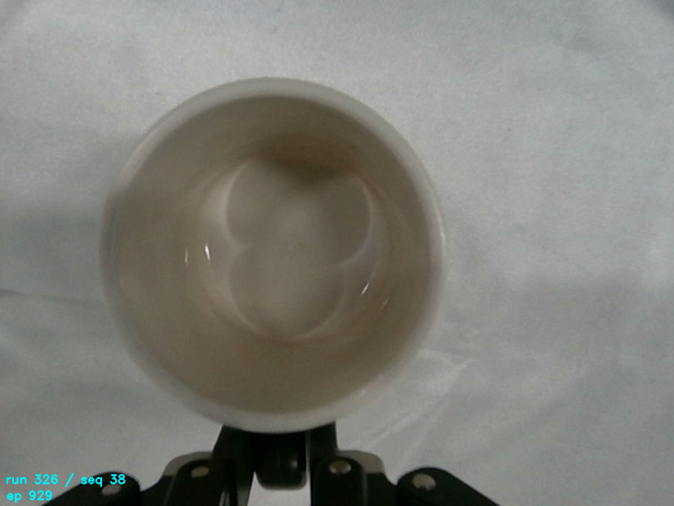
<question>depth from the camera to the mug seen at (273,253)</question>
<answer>approximately 20.8 centimeters</answer>
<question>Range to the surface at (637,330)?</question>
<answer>approximately 23.7 centimeters</answer>
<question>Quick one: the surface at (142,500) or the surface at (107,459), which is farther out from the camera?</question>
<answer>the surface at (107,459)</answer>
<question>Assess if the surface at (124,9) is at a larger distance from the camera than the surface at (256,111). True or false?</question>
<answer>true</answer>
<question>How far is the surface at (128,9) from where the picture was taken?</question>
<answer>approximately 21.8 centimeters</answer>
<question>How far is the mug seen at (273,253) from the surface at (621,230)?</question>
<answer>approximately 16.1 centimeters</answer>
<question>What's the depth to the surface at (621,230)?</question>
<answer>approximately 23.3 centimeters</answer>
